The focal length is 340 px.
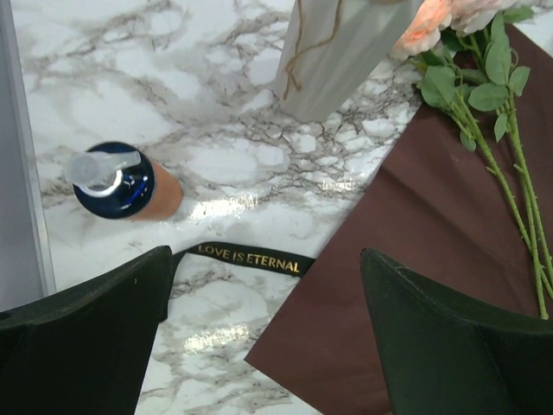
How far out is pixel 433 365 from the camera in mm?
82

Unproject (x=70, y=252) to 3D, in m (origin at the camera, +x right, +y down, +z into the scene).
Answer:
(-0.220, 0.044, 0.354)

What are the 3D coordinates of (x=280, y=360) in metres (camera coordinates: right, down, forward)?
(0.002, 0.167, 0.378)

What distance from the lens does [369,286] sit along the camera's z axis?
0.137m

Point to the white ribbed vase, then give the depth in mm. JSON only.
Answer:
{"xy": [333, 52], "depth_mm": 233}

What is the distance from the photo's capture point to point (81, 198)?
226 mm

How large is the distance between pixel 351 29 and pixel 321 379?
0.352m

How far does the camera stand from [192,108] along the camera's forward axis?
0.376 m

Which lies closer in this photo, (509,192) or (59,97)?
(59,97)

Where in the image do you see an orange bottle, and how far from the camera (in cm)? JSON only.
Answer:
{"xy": [130, 183], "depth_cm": 22.3}

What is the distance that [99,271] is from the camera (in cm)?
35.7

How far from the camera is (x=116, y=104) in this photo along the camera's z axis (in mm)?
366

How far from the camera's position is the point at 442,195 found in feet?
1.343

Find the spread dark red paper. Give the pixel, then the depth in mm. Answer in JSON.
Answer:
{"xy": [423, 251], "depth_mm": 403}

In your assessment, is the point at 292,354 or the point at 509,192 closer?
the point at 292,354

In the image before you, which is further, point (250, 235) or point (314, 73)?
point (250, 235)

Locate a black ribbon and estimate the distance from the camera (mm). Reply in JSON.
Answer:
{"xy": [251, 258], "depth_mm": 376}

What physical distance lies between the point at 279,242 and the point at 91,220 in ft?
0.669

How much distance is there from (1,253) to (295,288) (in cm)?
30.1

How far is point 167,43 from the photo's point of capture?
0.375 metres

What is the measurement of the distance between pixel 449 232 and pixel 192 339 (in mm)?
326
